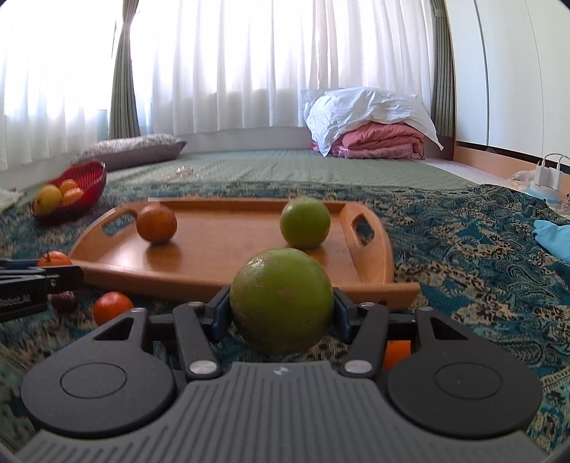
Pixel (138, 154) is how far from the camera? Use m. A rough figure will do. 1.2 m
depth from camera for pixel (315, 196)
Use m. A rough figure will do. 0.5 m
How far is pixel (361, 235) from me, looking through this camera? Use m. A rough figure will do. 0.4 m
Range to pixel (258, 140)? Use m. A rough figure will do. 1.7 m
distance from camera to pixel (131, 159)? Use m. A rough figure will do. 1.2 m
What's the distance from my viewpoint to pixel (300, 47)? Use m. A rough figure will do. 1.4 m
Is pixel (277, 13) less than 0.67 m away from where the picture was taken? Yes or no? no
